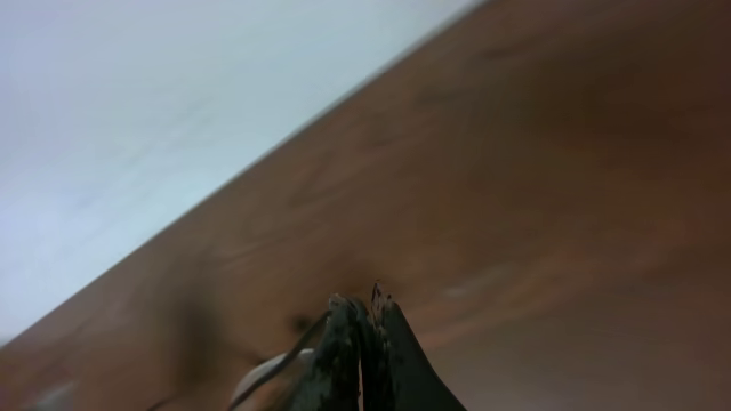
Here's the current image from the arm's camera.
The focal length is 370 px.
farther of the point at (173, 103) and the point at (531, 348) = point at (173, 103)
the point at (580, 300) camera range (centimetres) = 32.4
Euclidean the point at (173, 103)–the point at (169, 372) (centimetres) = 40.5
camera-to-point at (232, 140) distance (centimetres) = 54.2
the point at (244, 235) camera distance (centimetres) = 56.1
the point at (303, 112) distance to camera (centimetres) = 53.5
